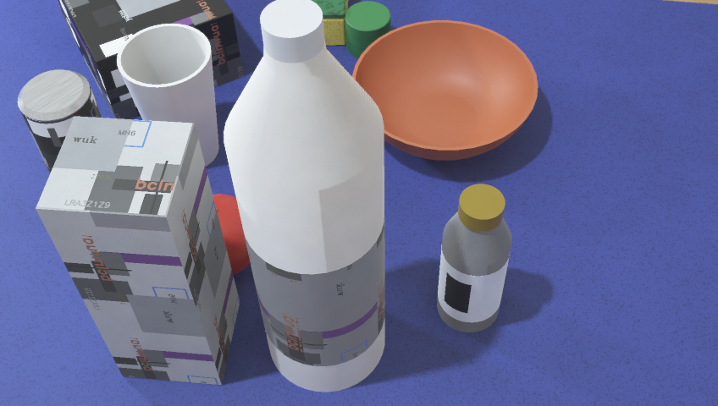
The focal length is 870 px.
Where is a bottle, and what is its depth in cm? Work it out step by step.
Position in the image: (312, 202)
Edge pixels: (237, 196), (384, 195)
Span in the image = sqrt((384 - 237)**2 + (196 - 195)**2) = 147 px
True span ~ 8.4 cm
Distance from the camera = focal length * true span / span in the image = 870 * 8.4 / 147 = 49.7 cm
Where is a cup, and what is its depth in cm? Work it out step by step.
Position in the image: (168, 64)
Edge pixels: (133, 99), (213, 92)
Span in the image = sqrt((213 - 133)**2 + (99 - 92)**2) = 80 px
True span ~ 6.4 cm
Distance from the camera = focal length * true span / span in the image = 870 * 6.4 / 80 = 69.6 cm
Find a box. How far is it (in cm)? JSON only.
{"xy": [144, 245], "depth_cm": 50.3}
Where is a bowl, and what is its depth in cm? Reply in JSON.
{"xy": [447, 88], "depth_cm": 81.7}
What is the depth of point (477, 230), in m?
0.574
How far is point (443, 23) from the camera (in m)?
0.805
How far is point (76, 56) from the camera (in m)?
0.865
